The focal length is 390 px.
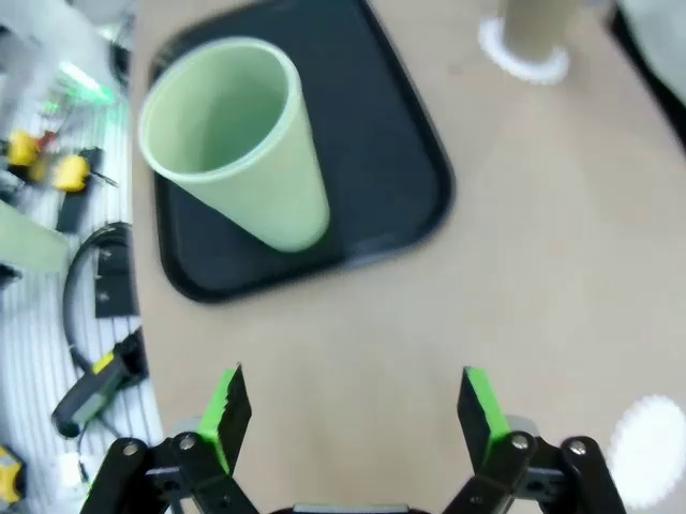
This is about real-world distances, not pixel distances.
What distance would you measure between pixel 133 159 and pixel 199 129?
0.642 ft

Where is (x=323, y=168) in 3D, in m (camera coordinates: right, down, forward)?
(-0.019, -0.087, 0.331)

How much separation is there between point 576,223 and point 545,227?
3.3cm

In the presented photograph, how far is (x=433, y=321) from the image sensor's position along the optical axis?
0.29 metres

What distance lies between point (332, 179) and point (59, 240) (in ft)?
1.59

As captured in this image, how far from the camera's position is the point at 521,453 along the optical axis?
82mm

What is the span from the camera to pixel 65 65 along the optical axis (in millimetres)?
489

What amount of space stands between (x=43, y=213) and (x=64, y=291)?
18.2cm

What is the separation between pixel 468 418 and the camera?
0.12 m

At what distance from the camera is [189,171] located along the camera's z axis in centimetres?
22.3

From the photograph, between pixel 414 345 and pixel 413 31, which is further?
pixel 413 31

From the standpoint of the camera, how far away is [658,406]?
0.814 feet

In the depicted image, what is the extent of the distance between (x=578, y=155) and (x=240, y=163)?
31.1 centimetres

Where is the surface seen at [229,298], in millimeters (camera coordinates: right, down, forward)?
(-94, 24, 307)

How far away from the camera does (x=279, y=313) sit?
30.9 centimetres

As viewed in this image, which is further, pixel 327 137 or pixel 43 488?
pixel 43 488

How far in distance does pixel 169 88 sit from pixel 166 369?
0.23 meters

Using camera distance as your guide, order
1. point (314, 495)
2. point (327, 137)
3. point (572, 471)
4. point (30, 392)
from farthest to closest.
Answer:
point (30, 392), point (327, 137), point (314, 495), point (572, 471)

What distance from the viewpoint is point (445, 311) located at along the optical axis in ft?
0.97

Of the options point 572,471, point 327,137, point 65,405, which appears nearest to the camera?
point 572,471

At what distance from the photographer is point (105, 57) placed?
541 millimetres

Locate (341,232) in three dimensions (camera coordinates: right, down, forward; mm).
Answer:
(-3, -29, 315)

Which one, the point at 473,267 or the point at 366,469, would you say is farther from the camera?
the point at 473,267
